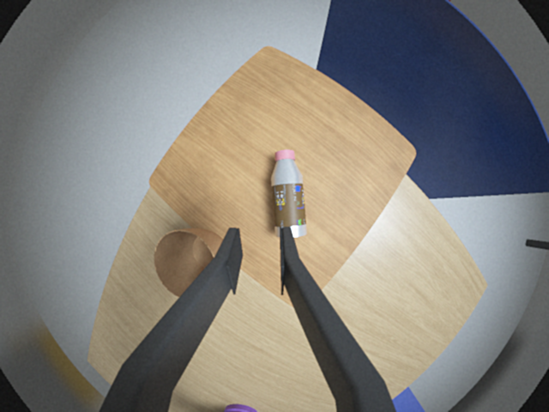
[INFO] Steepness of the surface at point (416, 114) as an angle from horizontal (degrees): 90
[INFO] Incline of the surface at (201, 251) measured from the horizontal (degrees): 0
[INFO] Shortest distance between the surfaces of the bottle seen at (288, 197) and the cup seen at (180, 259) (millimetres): 75
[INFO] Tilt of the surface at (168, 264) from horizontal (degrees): 86
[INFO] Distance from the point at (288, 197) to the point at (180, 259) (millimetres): 195
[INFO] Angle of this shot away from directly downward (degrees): 3
